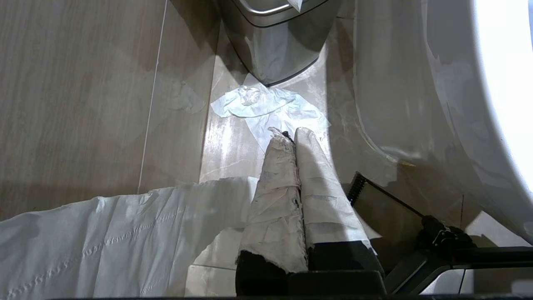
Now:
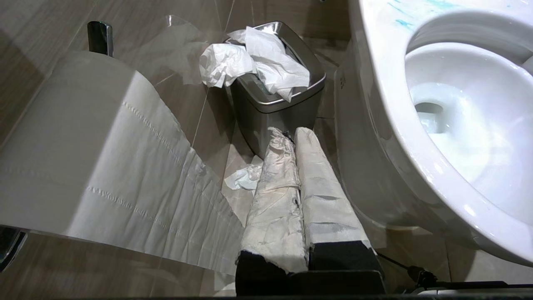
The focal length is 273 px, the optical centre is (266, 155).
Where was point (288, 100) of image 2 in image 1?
[296, 6]
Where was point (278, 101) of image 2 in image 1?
[280, 7]
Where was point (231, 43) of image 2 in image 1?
out of view
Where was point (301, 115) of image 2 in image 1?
[313, 28]
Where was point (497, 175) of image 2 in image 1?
out of view
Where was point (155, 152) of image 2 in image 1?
out of view
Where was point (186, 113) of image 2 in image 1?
[132, 34]
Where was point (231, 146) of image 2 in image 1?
[217, 58]
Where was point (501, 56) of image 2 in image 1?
out of view
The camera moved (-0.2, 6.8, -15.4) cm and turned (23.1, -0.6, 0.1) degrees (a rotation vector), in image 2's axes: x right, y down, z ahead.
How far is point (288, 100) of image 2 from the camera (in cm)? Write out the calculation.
Match in image 1: (296, 6)
Lens distortion: small
With the camera's turn undone = (296, 6) rotated by (-23.1, 0.6, -0.1) degrees = (295, 128)
Parallax in y = 128 - 100 = 28 px
Pixels from centre = 128 - 155 = -27 px
Depth = (focal length * move down - pixels from centre * move ahead) / parallax = (273 * 6.8 - (-27) * (-15.4)) / 28 = (1856.4 - 415.8) / 28 = 1440.6 / 28 = 51.4 cm
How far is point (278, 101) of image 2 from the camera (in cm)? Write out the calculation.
Match in image 1: (280, 7)
Lens distortion: small
With the camera's turn undone = (280, 7) rotated by (-23.1, 0.6, -0.1) degrees = (281, 129)
Parallax in y = 129 - 101 = 28 px
Pixels from centre = 129 - 155 = -26 px
Depth = (focal length * move down - pixels from centre * move ahead) / parallax = (273 * 6.8 - (-26) * (-15.4)) / 28 = (1856.4 - 400.4) / 28 = 1456 / 28 = 52.0 cm
